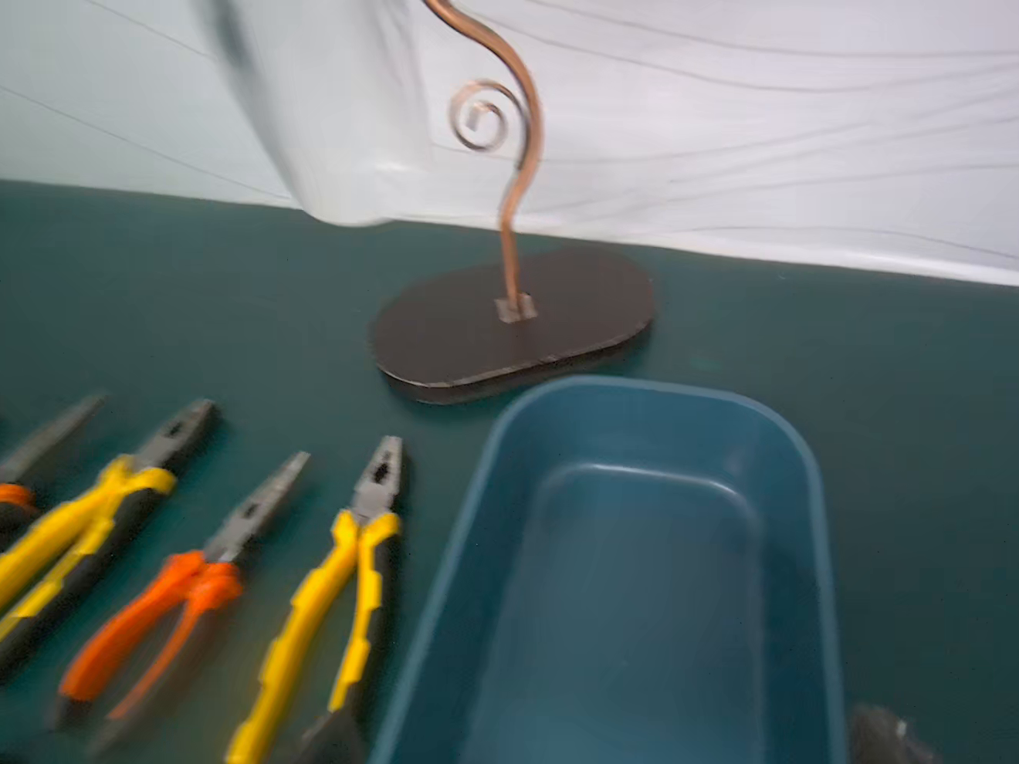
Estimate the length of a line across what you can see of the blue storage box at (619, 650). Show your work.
Actual size ≈ 17.8 cm
Opposite edges: (407, 650), (841, 650)
Size in the image = 841 - 407 = 434 px
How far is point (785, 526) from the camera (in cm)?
29.3
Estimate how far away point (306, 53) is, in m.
0.464
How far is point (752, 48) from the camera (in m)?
0.380
